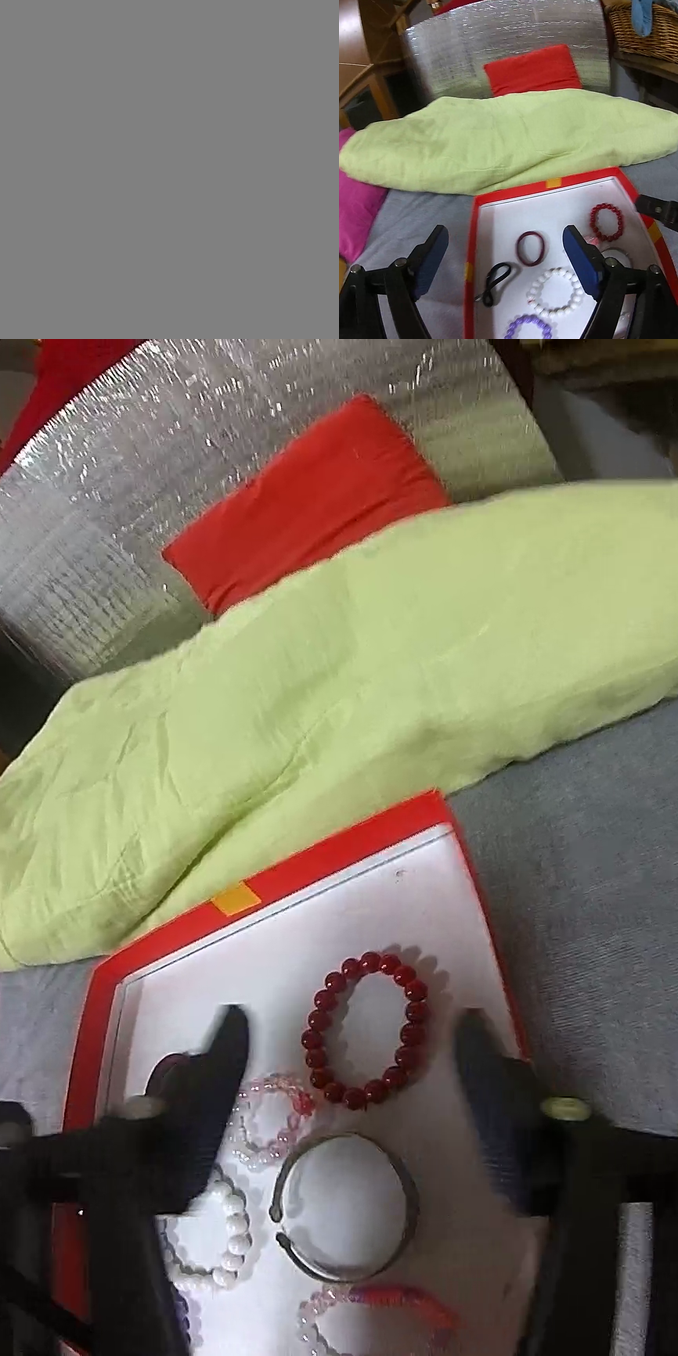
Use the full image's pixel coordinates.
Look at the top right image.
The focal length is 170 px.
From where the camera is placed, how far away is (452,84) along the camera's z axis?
2.556ft

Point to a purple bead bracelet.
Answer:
(529,334)

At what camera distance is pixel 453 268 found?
0.724ft

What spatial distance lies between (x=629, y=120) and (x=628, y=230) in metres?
0.242

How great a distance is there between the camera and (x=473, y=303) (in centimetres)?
16.3

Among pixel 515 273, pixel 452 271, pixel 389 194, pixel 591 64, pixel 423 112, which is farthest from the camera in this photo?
pixel 591 64

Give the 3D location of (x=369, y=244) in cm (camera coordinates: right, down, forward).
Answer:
(-32.4, 16.9, 26.9)

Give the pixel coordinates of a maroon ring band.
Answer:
[531,248]

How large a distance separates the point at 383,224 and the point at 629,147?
0.570 m

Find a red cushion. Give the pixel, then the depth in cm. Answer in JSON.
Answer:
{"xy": [532, 69], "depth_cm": 66.3}

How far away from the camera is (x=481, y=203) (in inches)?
11.73

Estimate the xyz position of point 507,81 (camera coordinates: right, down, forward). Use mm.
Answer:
(1, -400, 703)

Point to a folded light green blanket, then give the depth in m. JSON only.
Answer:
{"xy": [504, 141], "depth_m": 0.320}

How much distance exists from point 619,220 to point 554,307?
158mm

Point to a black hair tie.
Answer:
(496, 279)

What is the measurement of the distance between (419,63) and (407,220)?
31.17 inches

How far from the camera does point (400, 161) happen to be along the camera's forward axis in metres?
0.294

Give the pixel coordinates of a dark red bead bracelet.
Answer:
[607, 221]

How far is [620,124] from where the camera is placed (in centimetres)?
30.6

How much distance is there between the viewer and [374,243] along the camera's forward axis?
0.271m

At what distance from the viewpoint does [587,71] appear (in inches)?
27.21

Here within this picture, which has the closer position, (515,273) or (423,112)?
(515,273)

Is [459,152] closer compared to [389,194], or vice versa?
[459,152]
